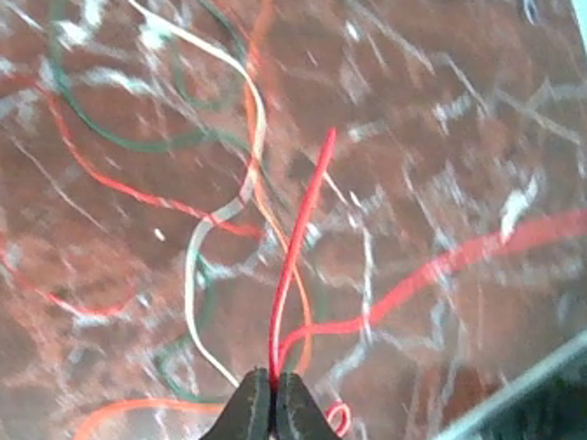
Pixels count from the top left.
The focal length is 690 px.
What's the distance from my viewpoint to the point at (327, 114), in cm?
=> 50.0
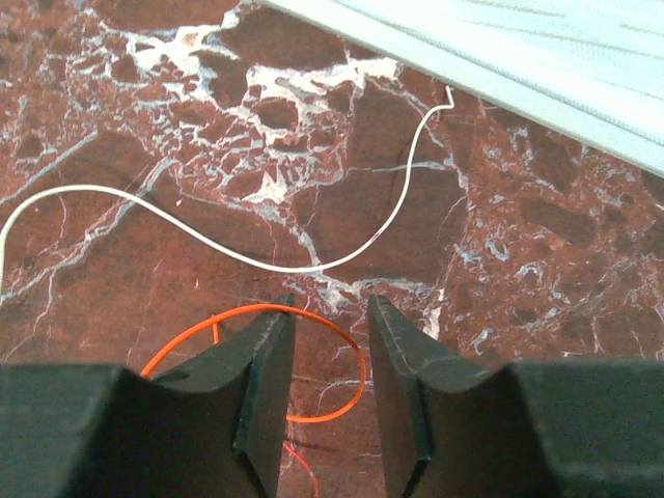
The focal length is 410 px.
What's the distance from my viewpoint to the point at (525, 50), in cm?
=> 25.0
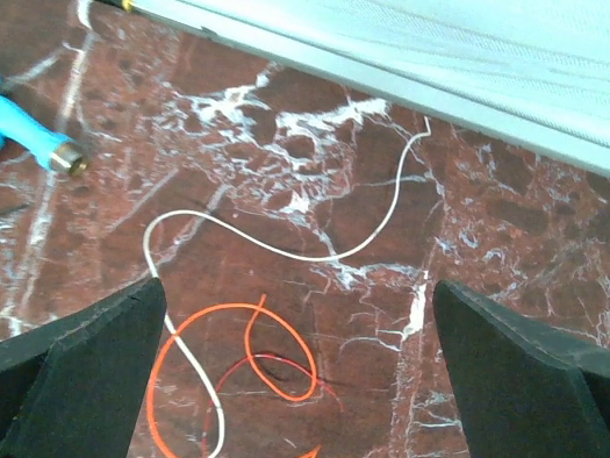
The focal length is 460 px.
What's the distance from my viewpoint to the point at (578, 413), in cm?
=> 7.0
